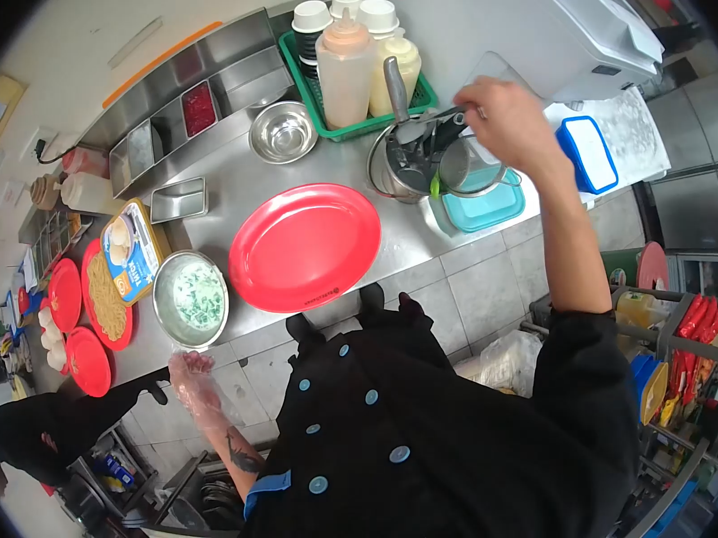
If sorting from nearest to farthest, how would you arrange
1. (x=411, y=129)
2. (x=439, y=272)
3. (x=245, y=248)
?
(x=411, y=129) < (x=245, y=248) < (x=439, y=272)

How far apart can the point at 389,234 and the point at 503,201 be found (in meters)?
0.24

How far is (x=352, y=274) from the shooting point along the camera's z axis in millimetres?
491

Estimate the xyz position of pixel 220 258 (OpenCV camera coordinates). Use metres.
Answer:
(-0.270, -0.023, 0.493)

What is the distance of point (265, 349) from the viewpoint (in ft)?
4.51

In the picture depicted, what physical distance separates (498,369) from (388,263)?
87.6 centimetres

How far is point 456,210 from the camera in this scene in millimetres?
471

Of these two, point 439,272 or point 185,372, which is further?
point 439,272

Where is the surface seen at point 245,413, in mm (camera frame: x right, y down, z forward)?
(-668, 832, 1354)

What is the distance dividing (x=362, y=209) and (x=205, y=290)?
33.5 centimetres

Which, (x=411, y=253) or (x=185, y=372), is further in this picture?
(x=411, y=253)

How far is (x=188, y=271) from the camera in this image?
1.552 feet

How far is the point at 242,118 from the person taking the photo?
19.42 inches

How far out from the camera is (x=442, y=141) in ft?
1.28

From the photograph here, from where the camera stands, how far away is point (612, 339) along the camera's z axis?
20.5 cm

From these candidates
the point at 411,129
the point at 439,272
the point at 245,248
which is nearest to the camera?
the point at 411,129

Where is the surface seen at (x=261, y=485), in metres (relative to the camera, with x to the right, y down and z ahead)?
(-0.103, 0.223, 0.208)

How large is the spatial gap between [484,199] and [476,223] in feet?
0.17

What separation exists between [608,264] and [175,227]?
2.12 meters

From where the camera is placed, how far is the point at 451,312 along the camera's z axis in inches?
54.26

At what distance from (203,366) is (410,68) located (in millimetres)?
620

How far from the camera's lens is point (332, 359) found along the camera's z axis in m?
0.40

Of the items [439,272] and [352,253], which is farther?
[439,272]
